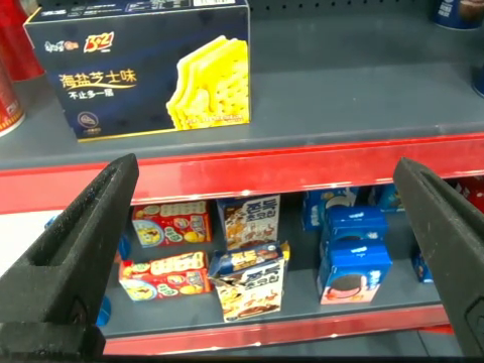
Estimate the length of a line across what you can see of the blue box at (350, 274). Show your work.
True span ≈ 11.3 cm
Edge pixels: (317, 275), (386, 273)
Span in the image = √((386 - 317)² + (275 - 273)²) = 69 px
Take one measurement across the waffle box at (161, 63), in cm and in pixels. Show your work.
True span ≈ 15.7 cm
Edge pixels: (47, 75), (248, 54)
Span in the image = √((248 - 47)² + (75 - 54)²) = 202 px
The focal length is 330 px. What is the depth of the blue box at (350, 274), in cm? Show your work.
Distance = focal length · true span / span in the image = 330 · 11.3 / 69 = 54.0 cm
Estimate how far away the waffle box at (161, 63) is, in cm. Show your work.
Distance = focal length · true span / span in the image = 330 · 15.7 / 202 = 25.6 cm
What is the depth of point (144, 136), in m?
0.299
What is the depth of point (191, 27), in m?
0.239
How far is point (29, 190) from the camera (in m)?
0.295
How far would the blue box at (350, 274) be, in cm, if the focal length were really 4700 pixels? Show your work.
Distance = focal length · true span / span in the image = 4700 · 11.3 / 69 = 769.7 cm
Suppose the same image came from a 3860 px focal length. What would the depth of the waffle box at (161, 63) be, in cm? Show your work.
Distance = focal length · true span / span in the image = 3860 · 15.7 / 202 = 300.0 cm
